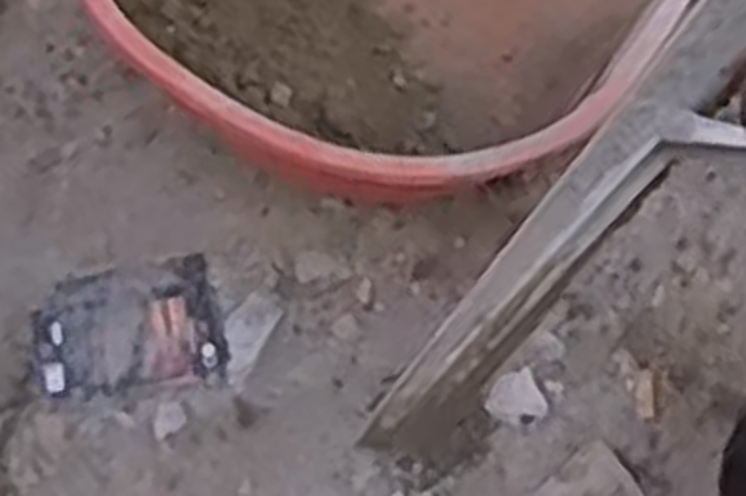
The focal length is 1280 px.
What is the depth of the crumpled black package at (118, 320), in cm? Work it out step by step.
Opposite edges: (31, 349), (223, 315)
Physical size ~ 13.2 cm
Size in pixels = sqrt((223 - 31)**2 + (349 - 315)**2) = 195 px
Depth = focal length * physical size / size in pixels = 1280 * 13.2 / 195 = 86.6 cm
